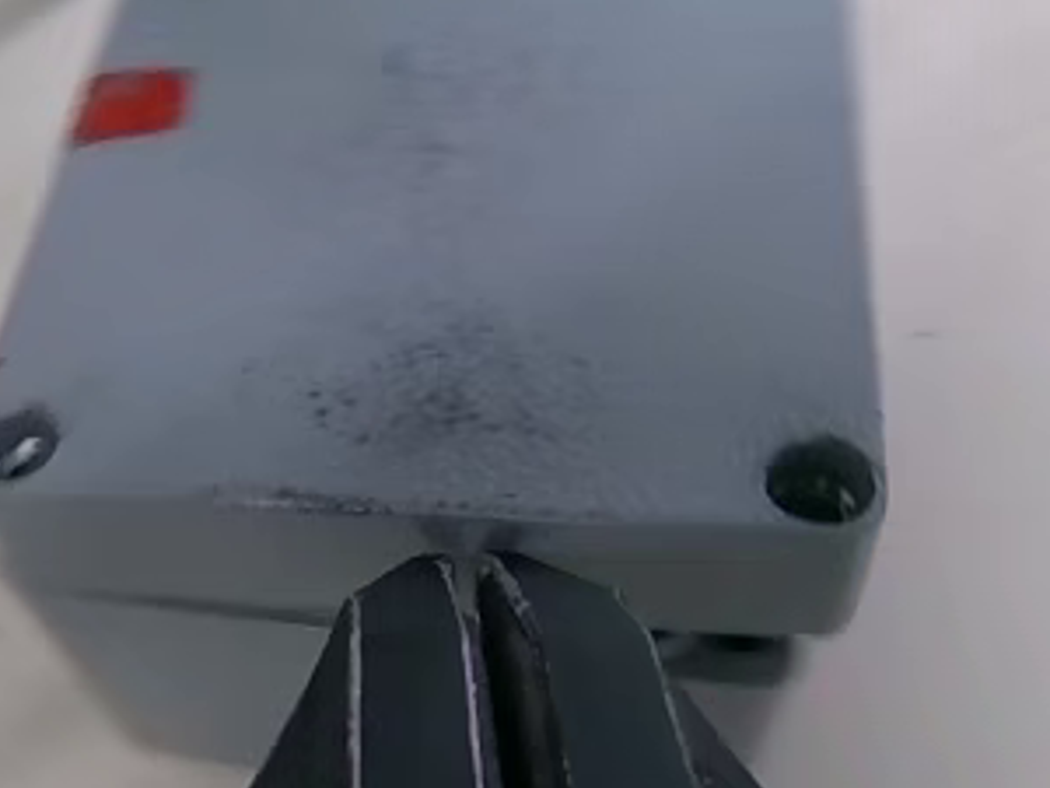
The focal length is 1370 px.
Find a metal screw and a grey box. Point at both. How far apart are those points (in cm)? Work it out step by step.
Metal screw: pixel (12, 450), depth ≈ 10.8 cm
Grey box: pixel (477, 260), depth ≈ 11.3 cm
Offset across the image ≈ 4.0 cm
Depth offset = 11.3 − 10.8 = 0.5 cm
Straight-line distance = √(offset across the image² + depth offset²) = √(4.0² + 0.5²) = 4.0 cm
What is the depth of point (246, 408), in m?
0.108
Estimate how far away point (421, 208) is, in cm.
11.7
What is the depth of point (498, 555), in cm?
10.1
